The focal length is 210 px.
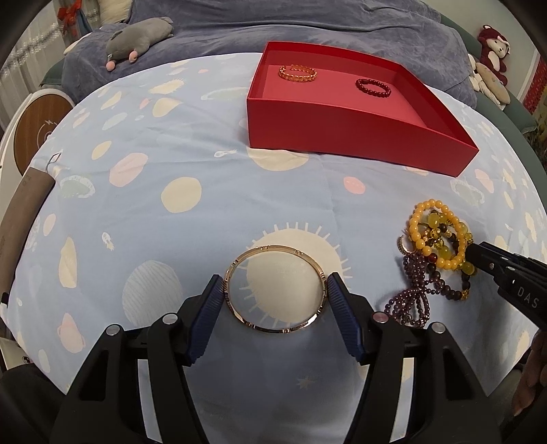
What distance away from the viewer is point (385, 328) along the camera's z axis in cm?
6.5

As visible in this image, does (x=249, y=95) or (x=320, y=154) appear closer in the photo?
(x=249, y=95)

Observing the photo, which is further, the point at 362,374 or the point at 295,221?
the point at 295,221

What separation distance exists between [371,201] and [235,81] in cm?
25.4

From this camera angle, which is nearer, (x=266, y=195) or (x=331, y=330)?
(x=331, y=330)

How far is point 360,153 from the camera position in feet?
0.558

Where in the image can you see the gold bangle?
[274,288]

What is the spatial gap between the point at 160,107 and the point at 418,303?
1.118ft

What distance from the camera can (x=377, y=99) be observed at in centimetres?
24.3

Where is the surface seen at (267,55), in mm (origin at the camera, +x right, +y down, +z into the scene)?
(-10, -248, 242)

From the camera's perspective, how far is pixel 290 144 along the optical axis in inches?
6.63

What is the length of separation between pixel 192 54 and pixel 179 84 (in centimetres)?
58.2

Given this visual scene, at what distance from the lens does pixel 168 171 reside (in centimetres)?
16.4

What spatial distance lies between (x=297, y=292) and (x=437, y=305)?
0.360 ft

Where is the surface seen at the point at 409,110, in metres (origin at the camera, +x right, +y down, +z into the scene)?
(0.208, -0.171, 0.239)

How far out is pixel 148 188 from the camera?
0.155 m

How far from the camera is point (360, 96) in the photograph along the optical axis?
0.800 ft

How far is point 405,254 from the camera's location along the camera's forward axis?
131 mm
